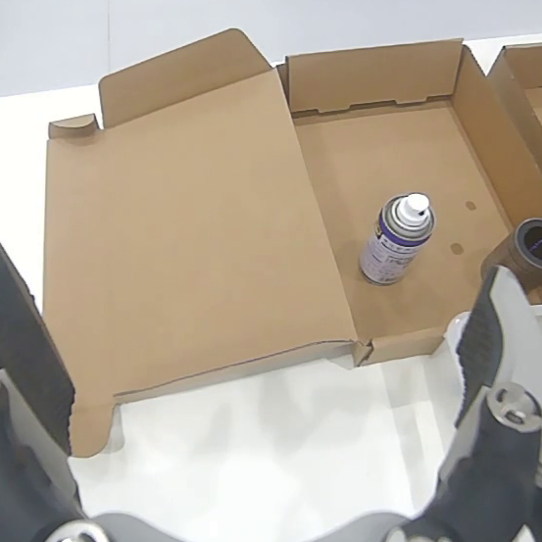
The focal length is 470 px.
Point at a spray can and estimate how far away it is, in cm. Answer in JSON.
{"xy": [393, 240], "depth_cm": 38.3}
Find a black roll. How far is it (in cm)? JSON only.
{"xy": [541, 248], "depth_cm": 41.0}
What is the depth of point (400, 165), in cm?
52.0
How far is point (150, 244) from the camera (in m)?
0.45
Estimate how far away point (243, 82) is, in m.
0.51
